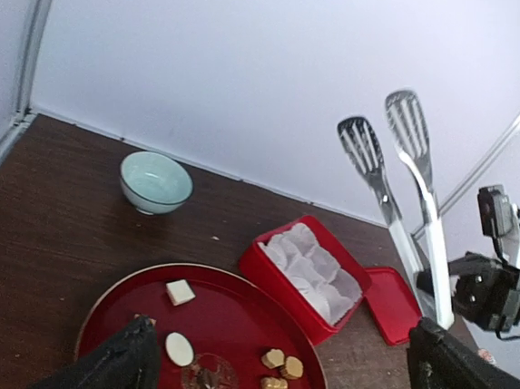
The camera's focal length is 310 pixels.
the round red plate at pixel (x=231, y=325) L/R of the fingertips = Left
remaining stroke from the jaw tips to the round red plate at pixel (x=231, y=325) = 8 inches
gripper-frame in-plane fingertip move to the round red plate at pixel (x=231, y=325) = Left 3 inches and down 9 inches
